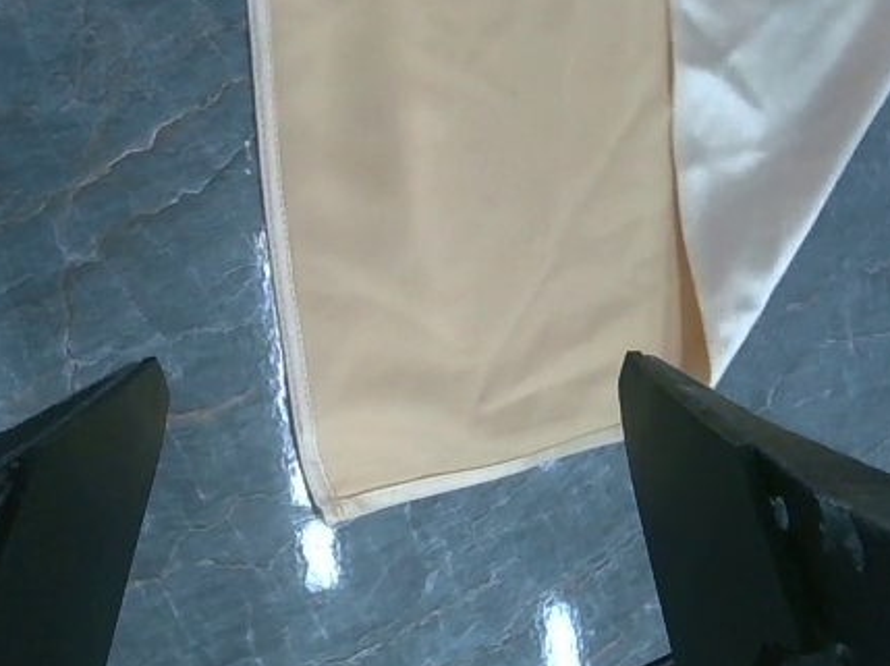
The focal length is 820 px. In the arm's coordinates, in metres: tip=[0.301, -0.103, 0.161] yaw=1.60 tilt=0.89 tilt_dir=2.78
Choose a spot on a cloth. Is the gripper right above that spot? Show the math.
Cloth: at (569, 96)
Where the gripper would land: (209, 300)
Offset right in the image ~ 0.154 m
Offset up in the image ~ 0.081 m
Image right, in the arm's axes = (cos(yaw), sin(yaw)) = (cos(1.60), sin(1.60)) = (-0.029, 1.000)
Image up, in the arm's axes = (-sin(yaw), cos(yaw)) = (-1.000, -0.029)
Move = offset right * image right + offset up * image up = 0.154 * (-0.029, 1.000) + 0.081 * (-1.000, -0.029) = (-0.085, 0.152) m
Target = tip + move = (0.301, -0.103) + (-0.085, 0.152) = (0.216, 0.049) m
Distance to move = sqrt((-0.085)**2 + 0.152**2) = 0.174 m
Lined up (within 0.02 m)? 0.174 >= 0.02, so no
